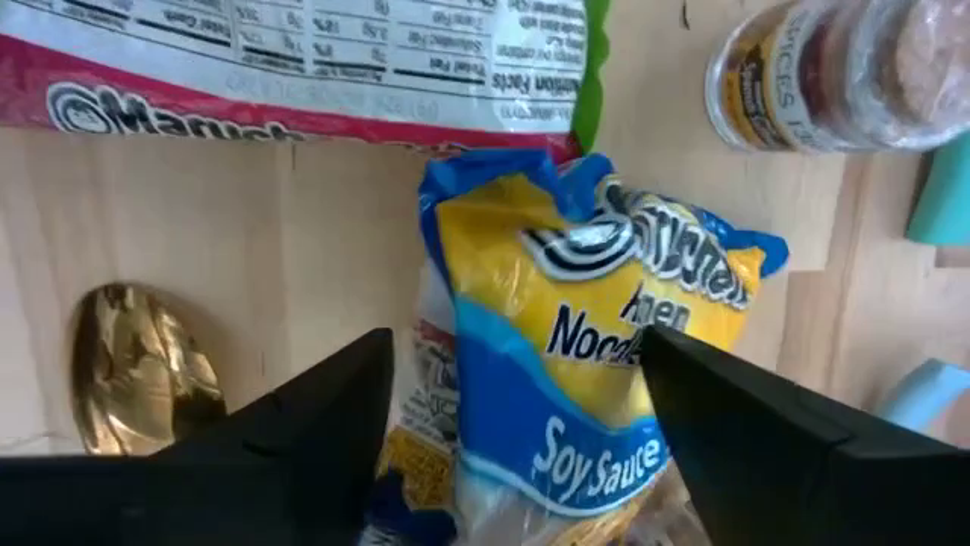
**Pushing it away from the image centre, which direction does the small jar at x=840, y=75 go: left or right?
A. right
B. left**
A

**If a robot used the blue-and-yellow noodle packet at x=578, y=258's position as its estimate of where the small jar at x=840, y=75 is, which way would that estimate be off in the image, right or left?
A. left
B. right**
A

